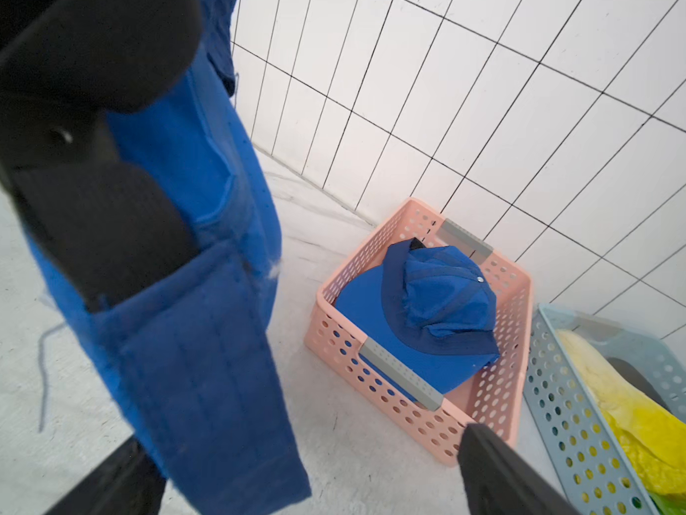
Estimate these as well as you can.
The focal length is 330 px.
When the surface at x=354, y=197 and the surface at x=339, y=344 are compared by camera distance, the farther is the surface at x=354, y=197.
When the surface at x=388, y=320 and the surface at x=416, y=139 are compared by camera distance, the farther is the surface at x=416, y=139.
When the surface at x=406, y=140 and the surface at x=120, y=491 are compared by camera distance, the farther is the surface at x=406, y=140.
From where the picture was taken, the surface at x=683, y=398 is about 18.9 inches away.
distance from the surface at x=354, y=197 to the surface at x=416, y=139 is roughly 6.1 inches
